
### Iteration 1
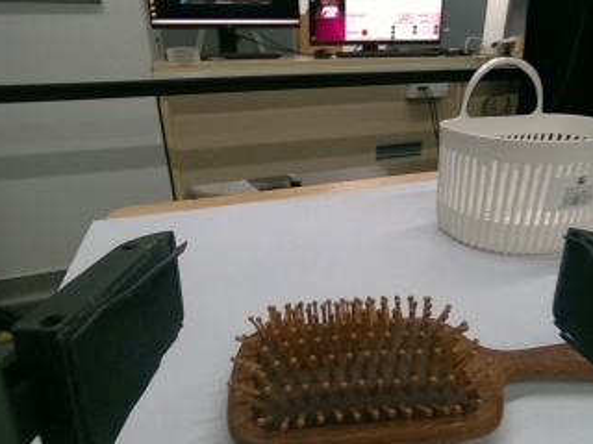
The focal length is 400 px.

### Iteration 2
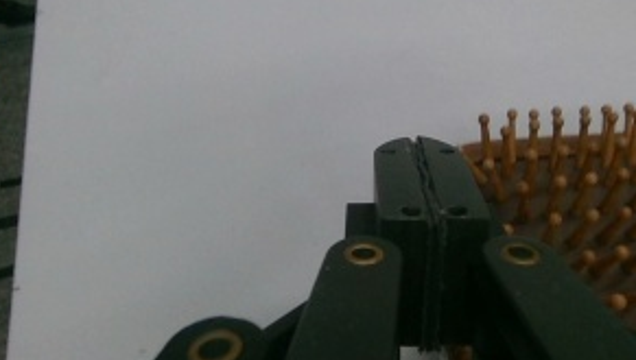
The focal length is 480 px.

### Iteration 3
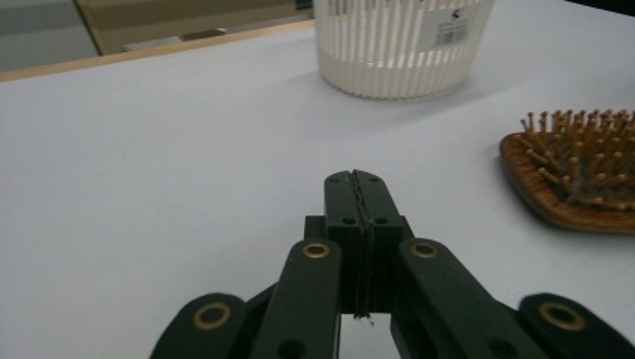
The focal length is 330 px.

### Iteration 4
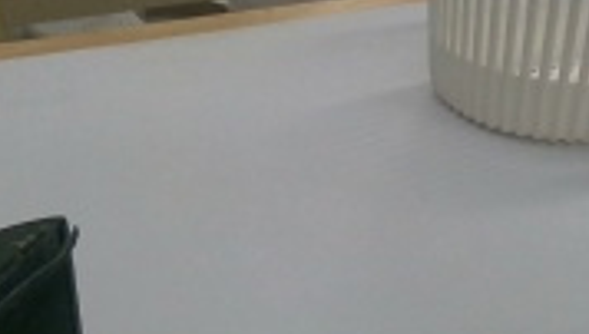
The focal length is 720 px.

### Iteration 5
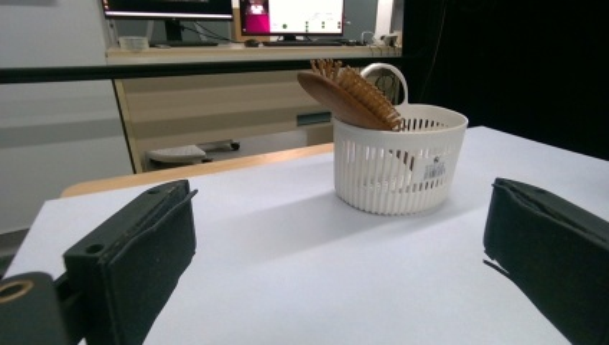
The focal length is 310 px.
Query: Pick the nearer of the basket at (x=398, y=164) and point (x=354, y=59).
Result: the basket at (x=398, y=164)
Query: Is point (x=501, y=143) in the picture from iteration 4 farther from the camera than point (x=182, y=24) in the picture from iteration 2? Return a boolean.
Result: true
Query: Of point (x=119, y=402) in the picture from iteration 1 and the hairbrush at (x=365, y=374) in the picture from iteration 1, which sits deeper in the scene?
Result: the hairbrush at (x=365, y=374) in the picture from iteration 1
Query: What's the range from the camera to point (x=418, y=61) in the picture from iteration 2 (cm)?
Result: 18.8 cm
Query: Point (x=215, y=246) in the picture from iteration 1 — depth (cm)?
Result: 37.8 cm
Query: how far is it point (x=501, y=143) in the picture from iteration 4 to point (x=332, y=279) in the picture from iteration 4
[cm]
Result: 11.9 cm
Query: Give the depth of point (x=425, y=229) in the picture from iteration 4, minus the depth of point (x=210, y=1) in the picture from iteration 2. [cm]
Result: 4.3 cm
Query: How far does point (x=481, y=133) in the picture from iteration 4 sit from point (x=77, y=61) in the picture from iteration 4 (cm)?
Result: 23.2 cm
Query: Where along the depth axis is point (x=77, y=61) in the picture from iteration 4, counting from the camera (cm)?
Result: 41.7 cm
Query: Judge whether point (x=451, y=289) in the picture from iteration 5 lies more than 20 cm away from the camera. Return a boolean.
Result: true
